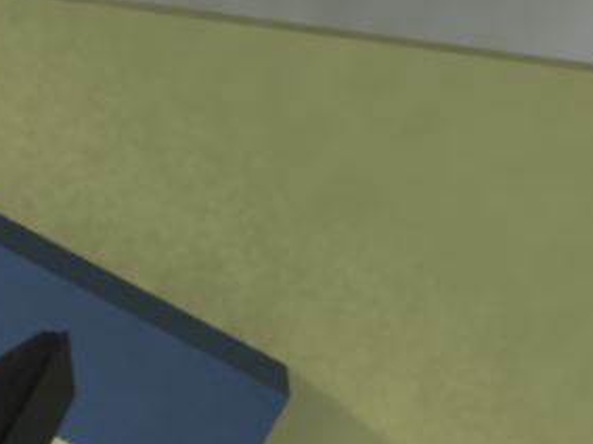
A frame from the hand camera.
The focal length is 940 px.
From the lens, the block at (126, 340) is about 19 centimetres away.
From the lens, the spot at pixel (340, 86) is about 20 centimetres away.
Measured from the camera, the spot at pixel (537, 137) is 21 centimetres away.
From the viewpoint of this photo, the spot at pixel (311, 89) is 20 centimetres away.
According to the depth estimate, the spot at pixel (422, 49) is 20 centimetres from the camera.
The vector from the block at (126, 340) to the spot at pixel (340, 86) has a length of 7 centimetres.
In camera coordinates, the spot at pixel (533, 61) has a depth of 20 centimetres.
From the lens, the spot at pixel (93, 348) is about 19 centimetres away.
